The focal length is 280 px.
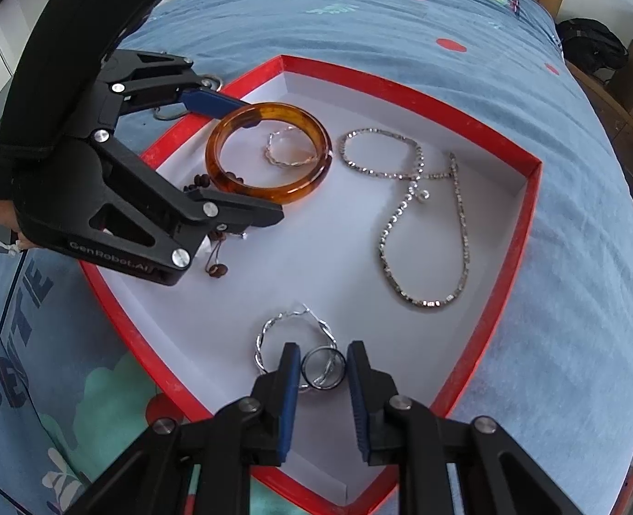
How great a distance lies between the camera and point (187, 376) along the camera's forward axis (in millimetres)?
118

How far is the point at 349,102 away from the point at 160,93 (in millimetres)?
129

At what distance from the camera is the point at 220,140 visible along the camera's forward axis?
153 millimetres

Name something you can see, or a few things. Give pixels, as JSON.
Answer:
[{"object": "small dark metal ring", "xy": [324, 368]}]

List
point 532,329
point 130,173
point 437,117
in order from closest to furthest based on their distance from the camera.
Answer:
1. point 130,173
2. point 532,329
3. point 437,117

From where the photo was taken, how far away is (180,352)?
0.12 m

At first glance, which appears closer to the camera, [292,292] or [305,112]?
[292,292]

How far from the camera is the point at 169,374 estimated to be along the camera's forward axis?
0.10 m

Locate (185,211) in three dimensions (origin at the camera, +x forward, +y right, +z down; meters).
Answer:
(0.104, -0.053, -0.019)

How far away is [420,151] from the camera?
16.6 centimetres

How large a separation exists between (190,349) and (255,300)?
0.138 feet

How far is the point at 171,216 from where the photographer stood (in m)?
0.10

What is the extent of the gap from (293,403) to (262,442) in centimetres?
2.5

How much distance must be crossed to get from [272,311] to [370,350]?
50 millimetres

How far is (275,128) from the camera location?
186mm

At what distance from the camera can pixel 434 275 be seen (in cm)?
13.3

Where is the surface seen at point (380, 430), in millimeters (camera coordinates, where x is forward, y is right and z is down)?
(67, 18, 48)

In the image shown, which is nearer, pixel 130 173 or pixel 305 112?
pixel 130 173
